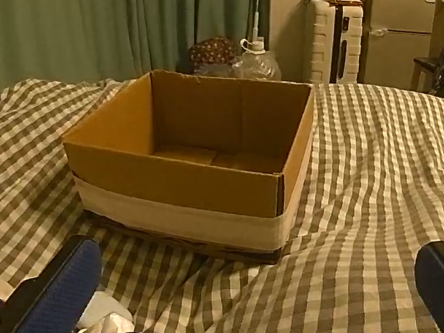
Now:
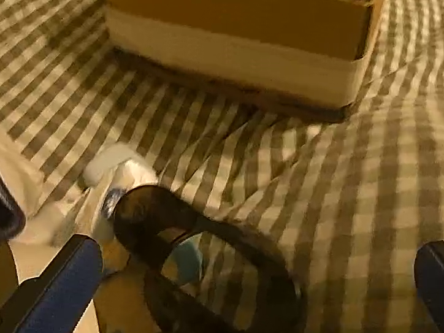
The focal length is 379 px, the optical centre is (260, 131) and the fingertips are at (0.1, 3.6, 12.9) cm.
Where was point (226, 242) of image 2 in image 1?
out of view
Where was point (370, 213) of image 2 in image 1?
out of view
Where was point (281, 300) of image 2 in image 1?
out of view
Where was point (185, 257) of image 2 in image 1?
out of view
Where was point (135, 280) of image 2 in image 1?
out of view
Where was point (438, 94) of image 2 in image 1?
[362, 223]
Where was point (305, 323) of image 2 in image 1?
out of view
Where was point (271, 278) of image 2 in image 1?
out of view
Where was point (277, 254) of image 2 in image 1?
out of view
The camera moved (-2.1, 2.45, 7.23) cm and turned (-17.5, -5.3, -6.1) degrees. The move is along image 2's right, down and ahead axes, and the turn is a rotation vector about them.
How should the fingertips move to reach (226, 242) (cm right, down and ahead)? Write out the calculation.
Match in image 1: out of view, so can't triangulate
Estimated depth: about 15.6 cm
Right of the camera = (x - centre x) * depth / focal length = (226 - 260) * 15.6 / 379 = -1.4 cm
Down from the camera = (y - centre y) * depth / focal length = (242 - 131) * 15.6 / 379 = 4.6 cm
Offset = (right, down, depth) - fingertips = (-1.4, 4.6, 15.6) - (0.1, 3.6, 12.9) = (-1.5, 1.0, 2.7) cm
If I closed now, would that point be between the fingertips? no
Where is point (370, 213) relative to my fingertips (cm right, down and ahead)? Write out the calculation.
Match in image 1: out of view, so can't triangulate
Estimated depth: about 15.1 cm
Right of the camera: about 4.6 cm
Down from the camera: about 3.4 cm
Offset = (right, down, depth) - fingertips = (4.6, 3.4, 15.1) - (0.1, 3.6, 12.9) = (4.5, -0.2, 2.2) cm
If I closed now, would that point be between the fingertips? no
